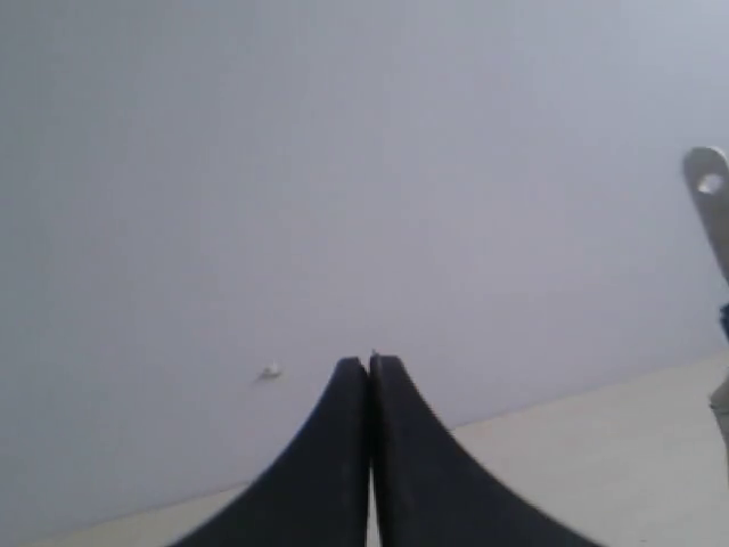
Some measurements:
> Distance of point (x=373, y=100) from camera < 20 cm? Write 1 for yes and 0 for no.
0
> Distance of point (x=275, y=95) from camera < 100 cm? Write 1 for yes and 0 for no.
1
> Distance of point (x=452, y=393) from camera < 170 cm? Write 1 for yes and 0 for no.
1
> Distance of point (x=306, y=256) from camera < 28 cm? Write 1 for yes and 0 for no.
0
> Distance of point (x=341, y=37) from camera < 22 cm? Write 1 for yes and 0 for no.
0
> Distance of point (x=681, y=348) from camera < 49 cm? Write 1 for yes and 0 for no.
0
